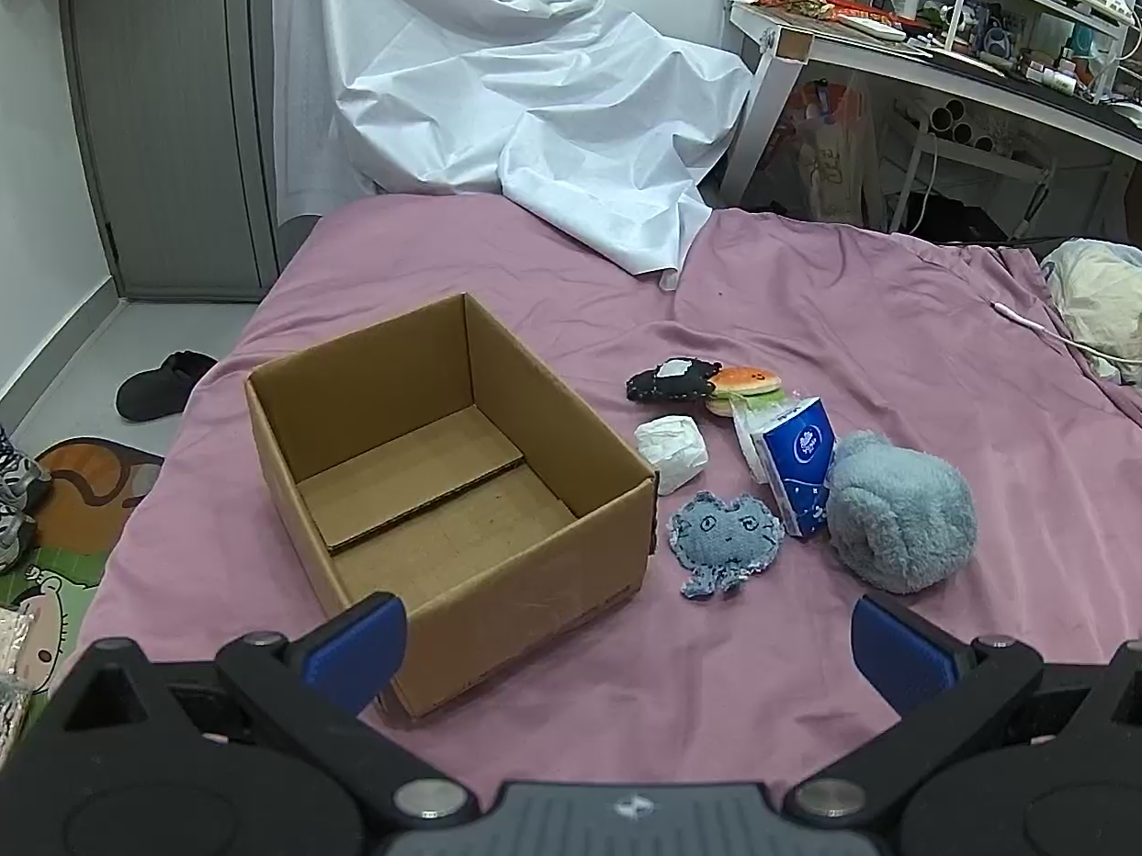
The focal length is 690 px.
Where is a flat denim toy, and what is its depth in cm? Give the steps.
Pixel: (722, 545)
Edges: (672, 554), (781, 525)
Size in pixels = sqrt((781 - 672)**2 + (554 - 525)**2) = 113 px
Real size ~ 6.5 cm
Depth = focal length * real size / size in pixels = 690 * 6.5 / 113 = 39.7 cm
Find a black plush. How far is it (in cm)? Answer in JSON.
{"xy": [672, 380], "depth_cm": 47.3}
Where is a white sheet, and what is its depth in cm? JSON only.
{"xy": [511, 87], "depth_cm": 82.1}
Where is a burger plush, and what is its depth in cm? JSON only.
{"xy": [741, 384], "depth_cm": 46.7}
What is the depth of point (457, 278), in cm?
60.5
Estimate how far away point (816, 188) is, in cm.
105.6
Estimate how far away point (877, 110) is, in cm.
101.6
